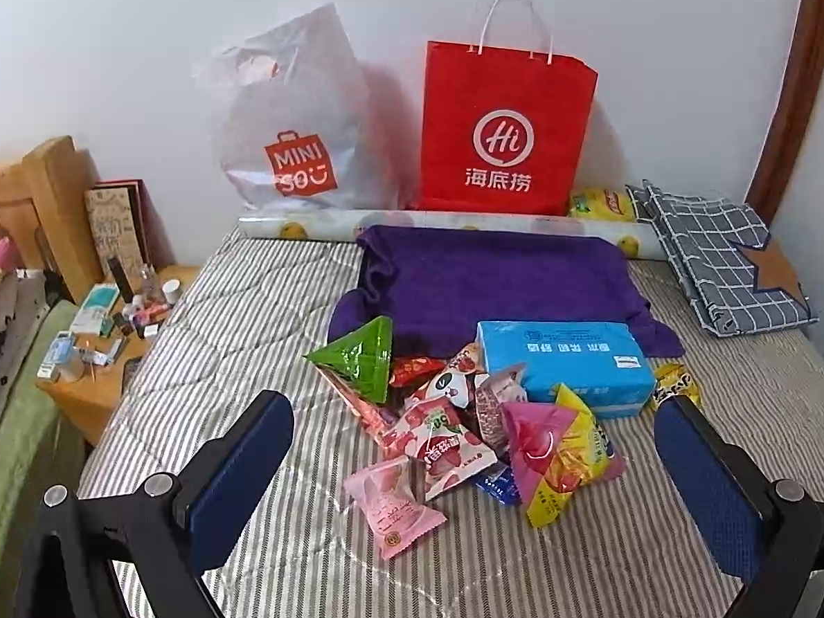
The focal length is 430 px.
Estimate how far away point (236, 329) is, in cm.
43.5
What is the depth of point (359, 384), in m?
0.355
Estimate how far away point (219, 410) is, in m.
0.347
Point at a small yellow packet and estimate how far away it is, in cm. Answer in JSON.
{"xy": [674, 383], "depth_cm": 38.9}
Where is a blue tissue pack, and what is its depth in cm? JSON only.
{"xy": [559, 367], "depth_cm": 37.3}
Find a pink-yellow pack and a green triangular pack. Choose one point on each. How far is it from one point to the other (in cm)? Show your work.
Pink-yellow pack: pixel (556, 453), depth ≈ 30.3 cm
Green triangular pack: pixel (359, 356), depth ≈ 36.3 cm
Difference in the image plane ≈ 17.7 cm
Depth difference = 36.3 - 30.3 = 6.0 cm
Straight-line distance = sqrt(difference in the image plane^2 + depth difference^2) = sqrt(17.7^2 + 6.0^2) = 18.7 cm
